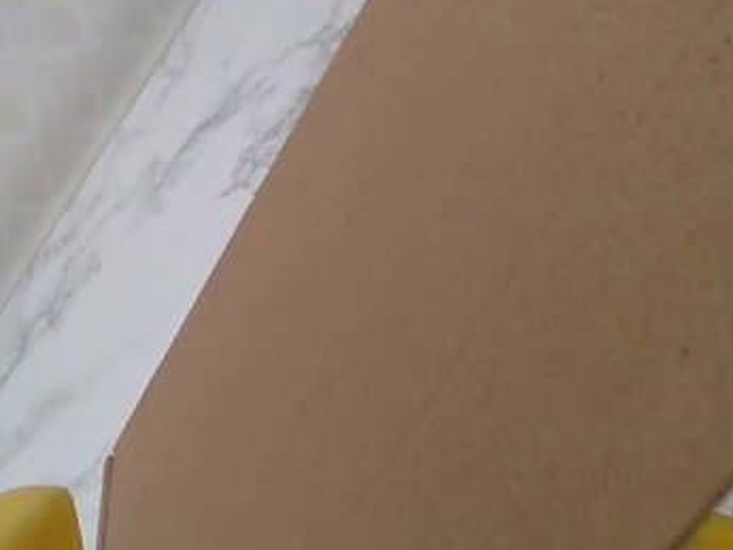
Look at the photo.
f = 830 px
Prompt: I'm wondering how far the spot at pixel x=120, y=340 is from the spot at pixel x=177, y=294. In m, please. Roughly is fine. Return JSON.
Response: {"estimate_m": 0.04}

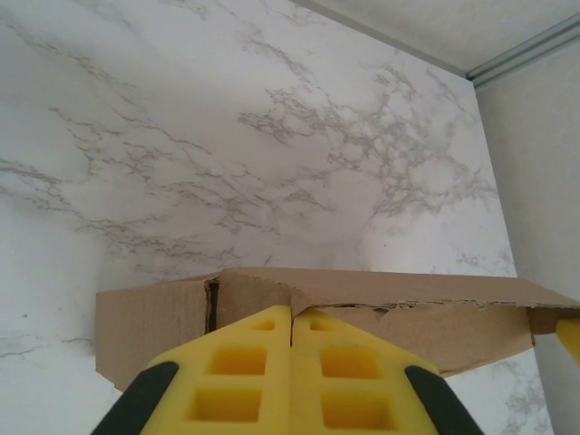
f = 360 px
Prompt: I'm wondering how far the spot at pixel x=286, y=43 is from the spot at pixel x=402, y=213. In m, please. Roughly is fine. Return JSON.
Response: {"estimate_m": 0.26}

